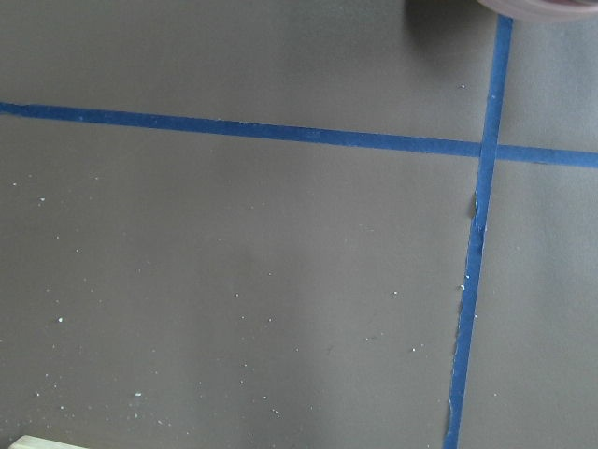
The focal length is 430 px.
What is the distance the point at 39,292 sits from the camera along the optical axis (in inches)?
12.77

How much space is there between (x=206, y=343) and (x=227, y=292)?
4.2 cm

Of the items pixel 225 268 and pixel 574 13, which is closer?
pixel 574 13

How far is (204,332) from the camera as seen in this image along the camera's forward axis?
1.044 ft

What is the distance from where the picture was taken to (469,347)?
305mm

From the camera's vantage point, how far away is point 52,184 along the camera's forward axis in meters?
0.32

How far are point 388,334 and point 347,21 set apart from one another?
220 mm

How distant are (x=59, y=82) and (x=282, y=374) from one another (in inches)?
10.49

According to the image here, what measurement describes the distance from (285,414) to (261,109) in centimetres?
22.2

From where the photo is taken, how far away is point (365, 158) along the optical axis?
0.30 m

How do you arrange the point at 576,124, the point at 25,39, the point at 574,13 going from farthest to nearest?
1. the point at 25,39
2. the point at 576,124
3. the point at 574,13

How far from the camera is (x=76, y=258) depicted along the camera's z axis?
32.1 cm

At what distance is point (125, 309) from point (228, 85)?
180 millimetres

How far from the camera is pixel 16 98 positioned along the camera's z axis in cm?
31.5

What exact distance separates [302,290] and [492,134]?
0.17 meters

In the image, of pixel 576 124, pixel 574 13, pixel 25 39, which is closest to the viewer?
pixel 574 13

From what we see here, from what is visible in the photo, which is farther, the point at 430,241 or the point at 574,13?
the point at 430,241

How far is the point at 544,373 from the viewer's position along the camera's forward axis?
0.30 metres

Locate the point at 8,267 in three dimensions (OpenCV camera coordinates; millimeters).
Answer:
(-220, 33, 325)

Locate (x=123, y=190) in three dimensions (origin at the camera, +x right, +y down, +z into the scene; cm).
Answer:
(-12.8, -2.4, 31.4)

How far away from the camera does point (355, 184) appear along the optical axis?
302 millimetres

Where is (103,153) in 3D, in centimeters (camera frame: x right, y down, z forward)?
(-14.3, -5.0, 31.3)

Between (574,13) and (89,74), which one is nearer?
(574,13)
